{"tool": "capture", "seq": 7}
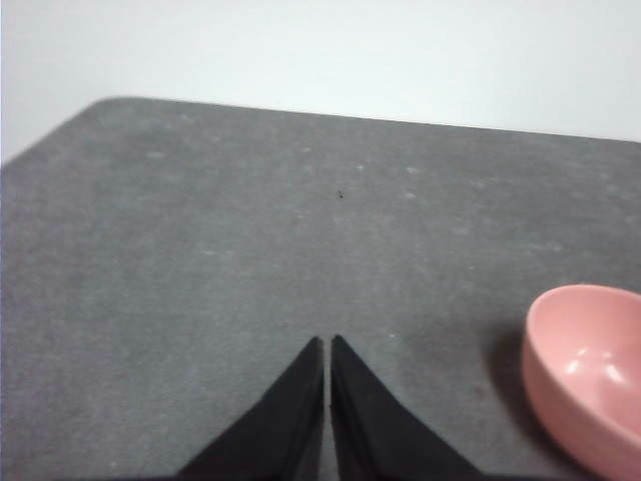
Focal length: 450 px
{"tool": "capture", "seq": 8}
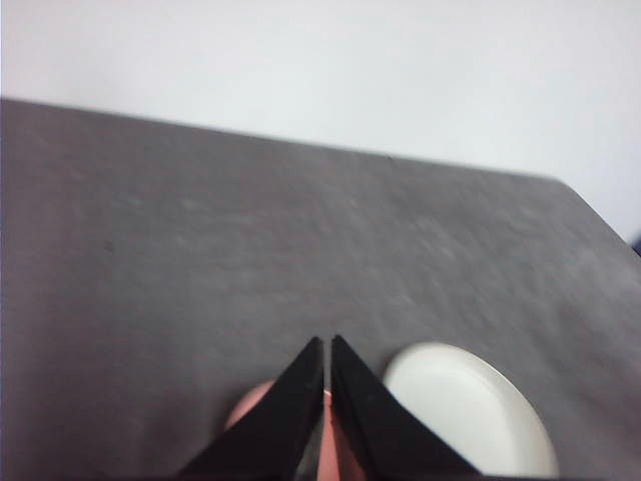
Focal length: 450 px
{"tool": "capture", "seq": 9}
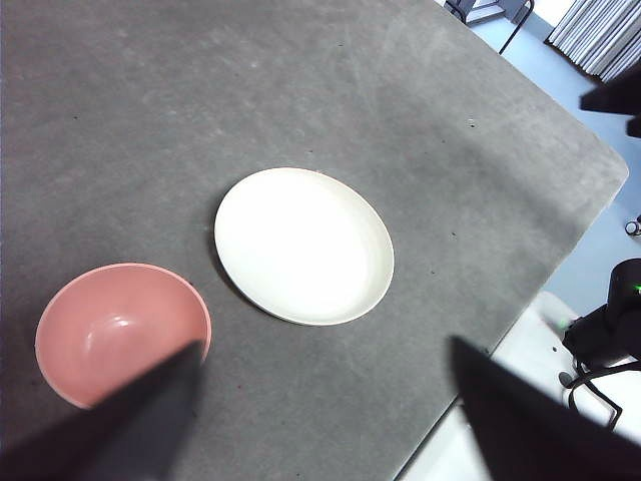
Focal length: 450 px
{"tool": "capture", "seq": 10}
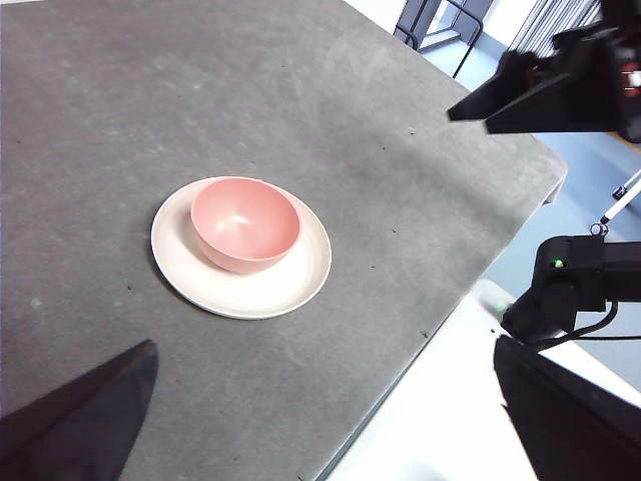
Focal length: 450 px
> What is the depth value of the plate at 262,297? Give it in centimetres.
Approximately 49.9 cm
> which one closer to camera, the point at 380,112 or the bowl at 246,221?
The bowl at 246,221
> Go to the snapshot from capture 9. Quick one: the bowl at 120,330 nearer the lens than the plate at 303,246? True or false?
True
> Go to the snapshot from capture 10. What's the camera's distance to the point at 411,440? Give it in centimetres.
Approximately 45.4 cm
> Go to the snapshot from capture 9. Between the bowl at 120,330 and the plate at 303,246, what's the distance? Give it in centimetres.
Approximately 20.4 cm
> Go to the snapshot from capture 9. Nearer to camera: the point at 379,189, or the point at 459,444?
The point at 459,444
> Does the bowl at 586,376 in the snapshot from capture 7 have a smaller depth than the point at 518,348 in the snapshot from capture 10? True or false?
False
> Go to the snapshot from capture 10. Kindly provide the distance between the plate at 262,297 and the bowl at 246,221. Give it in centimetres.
Approximately 10.1 cm
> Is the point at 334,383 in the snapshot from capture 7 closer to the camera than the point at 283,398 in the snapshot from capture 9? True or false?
True
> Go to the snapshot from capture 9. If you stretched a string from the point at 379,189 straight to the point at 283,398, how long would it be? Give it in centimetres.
Approximately 31.3 cm
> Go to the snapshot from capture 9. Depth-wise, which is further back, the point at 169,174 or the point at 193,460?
The point at 169,174
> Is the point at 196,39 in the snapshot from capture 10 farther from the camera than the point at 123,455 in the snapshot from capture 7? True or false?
True
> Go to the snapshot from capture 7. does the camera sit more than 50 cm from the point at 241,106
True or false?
True
